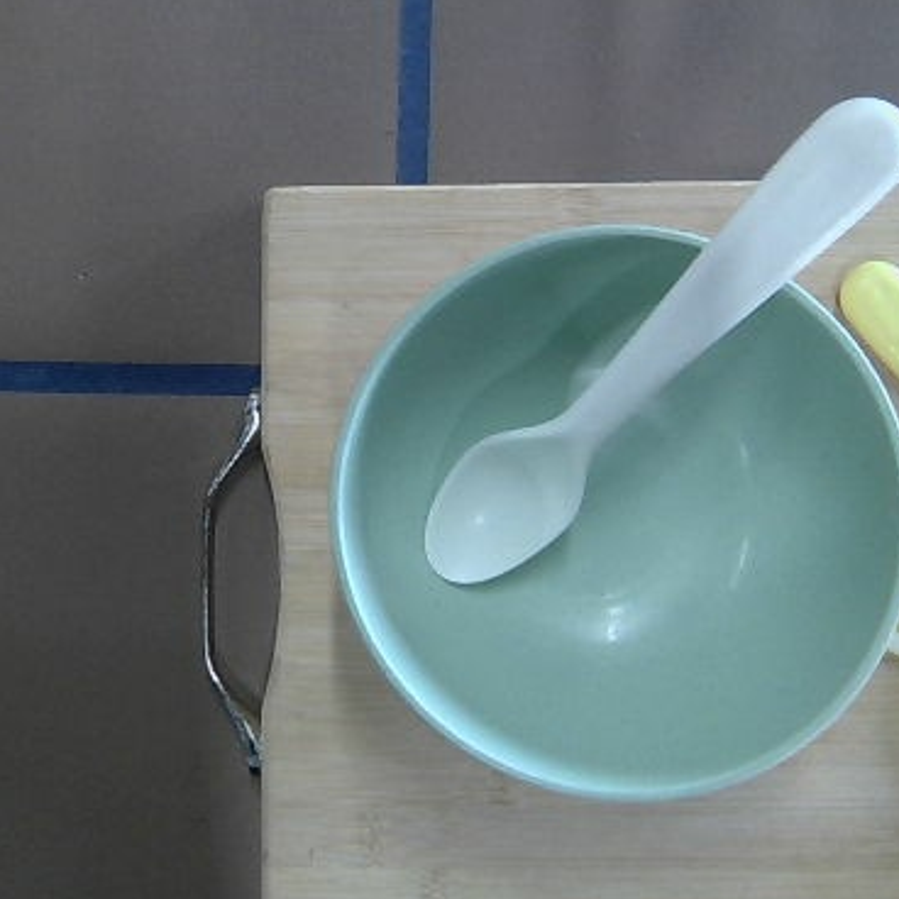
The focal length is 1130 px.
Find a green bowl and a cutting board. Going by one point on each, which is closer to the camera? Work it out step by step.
Green bowl: pixel (714, 609), depth ≈ 30.0 cm
Cutting board: pixel (399, 841), depth ≈ 33.7 cm
Depths: 30.0 < 33.7
Closer to the camera: green bowl
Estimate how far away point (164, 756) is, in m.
0.356
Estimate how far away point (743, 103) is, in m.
0.357
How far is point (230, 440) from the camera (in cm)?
36.0
